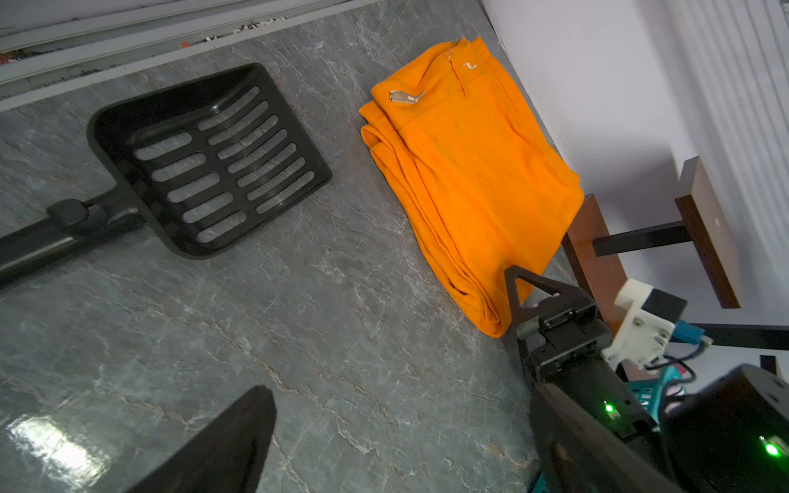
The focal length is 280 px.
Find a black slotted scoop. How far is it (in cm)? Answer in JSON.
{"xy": [206, 151], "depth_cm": 20.3}
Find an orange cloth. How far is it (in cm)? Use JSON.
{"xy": [489, 192], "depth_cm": 33.7}
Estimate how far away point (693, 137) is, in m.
0.431
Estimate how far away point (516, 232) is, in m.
0.341
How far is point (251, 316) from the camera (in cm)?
20.1
